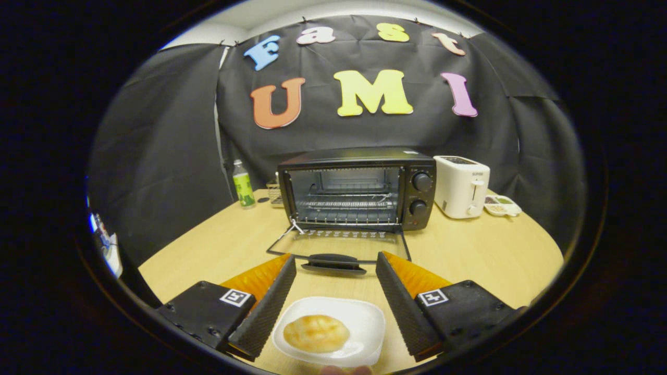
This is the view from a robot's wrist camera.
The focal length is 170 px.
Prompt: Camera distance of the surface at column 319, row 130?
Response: 27 in

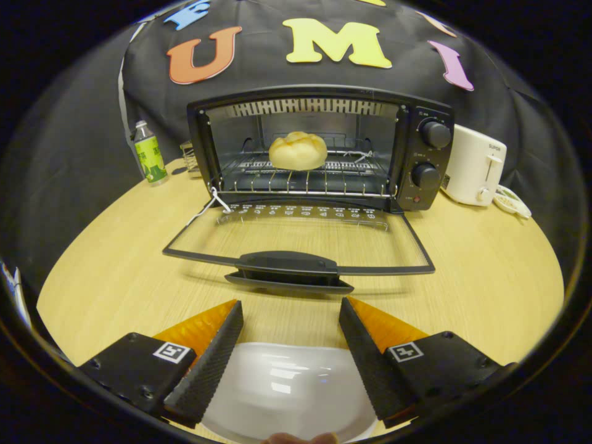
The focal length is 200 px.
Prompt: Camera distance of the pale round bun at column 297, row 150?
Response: 9 in

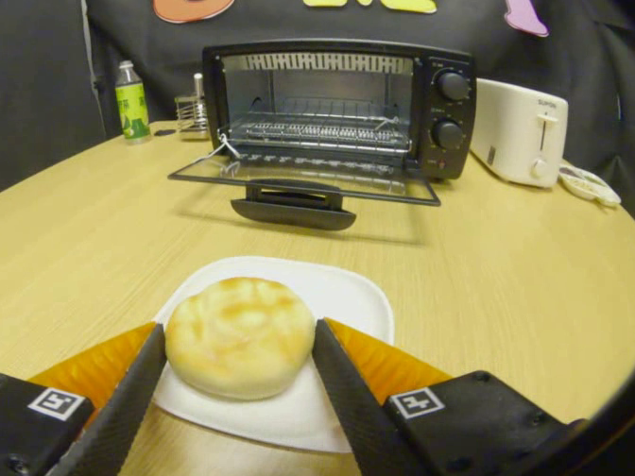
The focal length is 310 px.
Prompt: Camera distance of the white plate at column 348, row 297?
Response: 8 in

